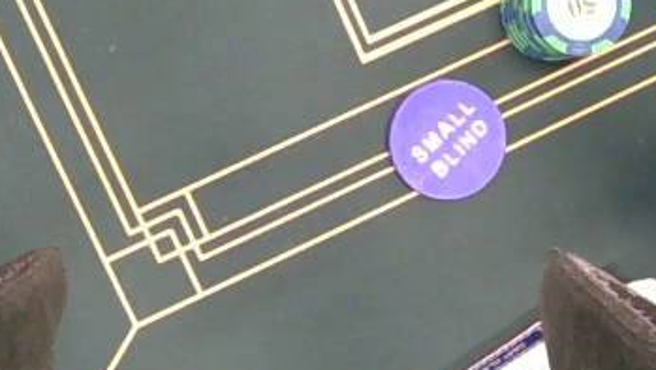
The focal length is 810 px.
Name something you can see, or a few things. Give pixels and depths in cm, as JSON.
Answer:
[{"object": "dark blue disc", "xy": [448, 138], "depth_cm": 31.8}]

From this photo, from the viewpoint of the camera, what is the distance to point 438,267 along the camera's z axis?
327 mm

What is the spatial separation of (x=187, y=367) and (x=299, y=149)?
95 millimetres

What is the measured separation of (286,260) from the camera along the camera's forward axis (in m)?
0.32

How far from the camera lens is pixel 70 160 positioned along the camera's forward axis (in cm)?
30.8

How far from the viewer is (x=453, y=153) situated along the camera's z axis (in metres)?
0.32

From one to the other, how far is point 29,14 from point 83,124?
4.6 cm

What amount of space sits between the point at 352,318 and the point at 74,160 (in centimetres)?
12.4

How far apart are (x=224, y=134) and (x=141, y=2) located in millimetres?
59

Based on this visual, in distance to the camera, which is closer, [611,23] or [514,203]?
[611,23]

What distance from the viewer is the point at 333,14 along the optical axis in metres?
0.31

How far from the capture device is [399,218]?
323mm

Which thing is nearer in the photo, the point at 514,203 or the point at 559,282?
the point at 559,282

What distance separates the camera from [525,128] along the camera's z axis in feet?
1.07

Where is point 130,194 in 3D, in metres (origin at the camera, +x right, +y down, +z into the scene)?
(-0.075, 0.003, 0.312)

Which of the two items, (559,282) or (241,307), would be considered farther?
(241,307)

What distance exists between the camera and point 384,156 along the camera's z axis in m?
0.32

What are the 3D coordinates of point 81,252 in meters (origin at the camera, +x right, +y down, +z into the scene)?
(-0.094, 0.025, 0.312)
